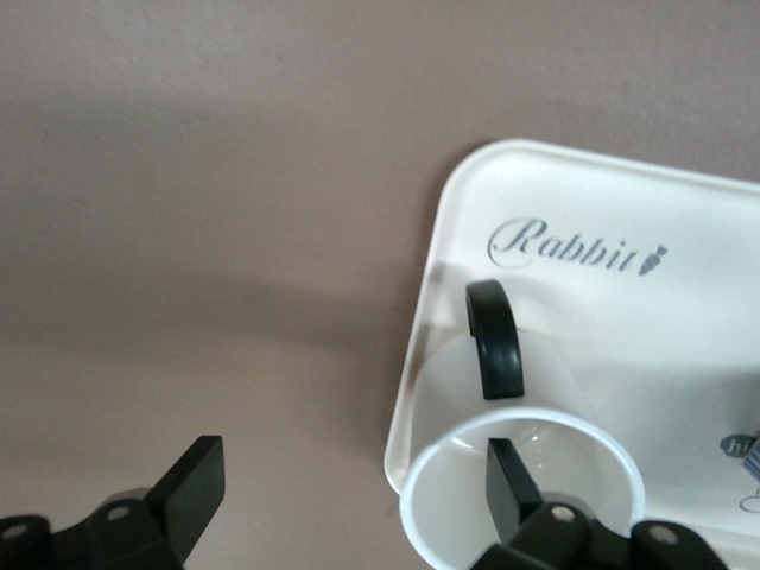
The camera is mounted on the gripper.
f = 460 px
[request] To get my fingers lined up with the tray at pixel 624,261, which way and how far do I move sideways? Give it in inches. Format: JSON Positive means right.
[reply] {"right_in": 5}
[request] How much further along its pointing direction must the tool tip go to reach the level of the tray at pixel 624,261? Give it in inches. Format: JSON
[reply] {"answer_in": 3}
